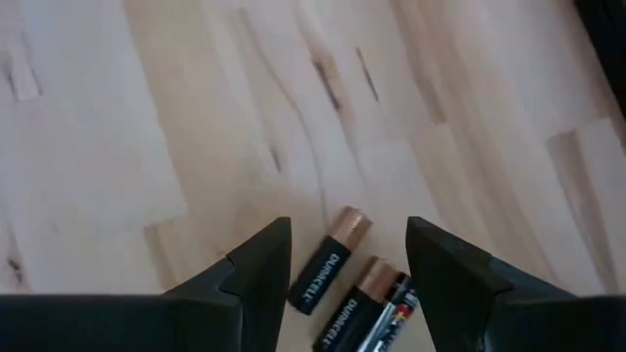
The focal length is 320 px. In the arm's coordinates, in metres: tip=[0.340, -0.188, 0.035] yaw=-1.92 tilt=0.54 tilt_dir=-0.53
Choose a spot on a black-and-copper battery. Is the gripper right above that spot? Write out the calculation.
Black-and-copper battery: pixel (350, 225)
Spot straight below the gripper: (334, 232)
Error right in the picture ~ 0.008 m
Error up in the picture ~ 0.003 m
Picture right, in the arm's axes = (cos(yaw), sin(yaw)) = (cos(-1.92), sin(-1.92)) = (-0.342, -0.940)
Picture up, in the arm's axes = (-sin(yaw), cos(yaw)) = (0.940, -0.342)
Move = error right * picture right + error up * picture up = 0.008 * (-0.342, -0.940) + 0.003 * (0.940, -0.342) = (0.000, -0.009) m
Goal = tip + move = (0.340, -0.188) + (0.000, -0.009) = (0.340, -0.197) m
Distance to move = sqrt(0.000**2 + (-0.009)**2) = 0.009 m
Lined up (within 0.02 m)? 0.009 < 0.02, so yes
